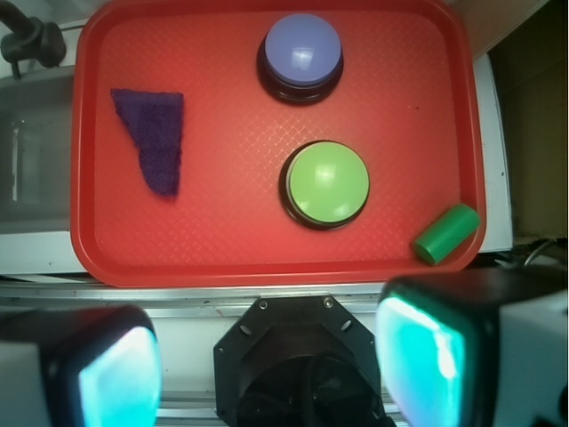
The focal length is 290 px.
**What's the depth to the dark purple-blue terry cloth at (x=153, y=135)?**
0.285 metres

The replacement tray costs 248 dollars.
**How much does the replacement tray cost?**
It costs 248 dollars.

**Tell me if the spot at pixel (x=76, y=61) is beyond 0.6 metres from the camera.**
Nope

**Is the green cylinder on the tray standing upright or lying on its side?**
It is lying on its side.

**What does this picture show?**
A red tray seen from above holds a purple cloth, two round buttons and a green cylinder, with part of a robot gripper at the bottom of the view.

